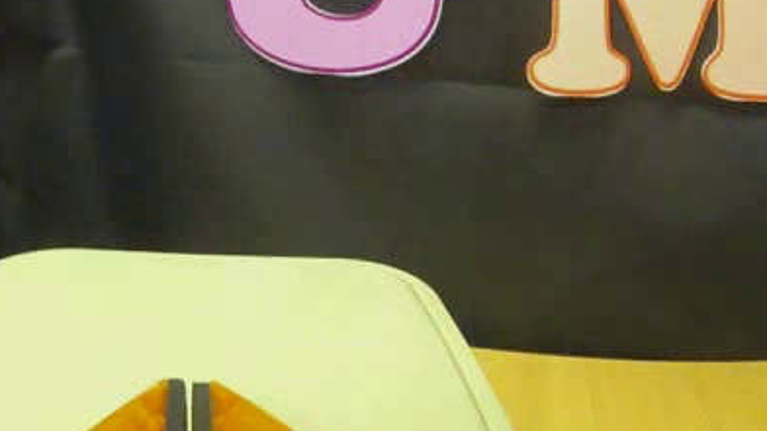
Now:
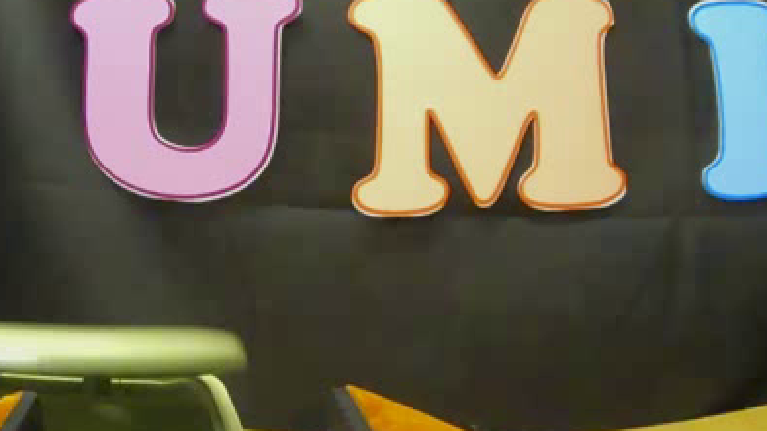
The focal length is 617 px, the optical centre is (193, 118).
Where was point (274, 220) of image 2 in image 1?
[439, 100]
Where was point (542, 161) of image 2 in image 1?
[726, 45]
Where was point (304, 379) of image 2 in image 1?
[474, 280]
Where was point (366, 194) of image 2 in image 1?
[542, 70]
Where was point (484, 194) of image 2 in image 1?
[667, 77]
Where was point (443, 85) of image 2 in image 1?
out of view
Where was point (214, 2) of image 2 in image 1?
out of view
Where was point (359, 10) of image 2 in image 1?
out of view
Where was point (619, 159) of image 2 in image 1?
out of view
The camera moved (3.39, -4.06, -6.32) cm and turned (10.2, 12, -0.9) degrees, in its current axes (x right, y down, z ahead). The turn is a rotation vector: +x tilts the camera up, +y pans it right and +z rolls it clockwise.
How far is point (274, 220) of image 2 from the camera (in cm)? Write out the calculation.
Match in image 1: (439, 100)
Lens distortion: too large to triangulate
Estimated depth: about 70.9 cm
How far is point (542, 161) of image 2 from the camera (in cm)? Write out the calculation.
Match in image 1: (726, 45)
Lens distortion: too large to triangulate
Estimated depth: about 63.5 cm
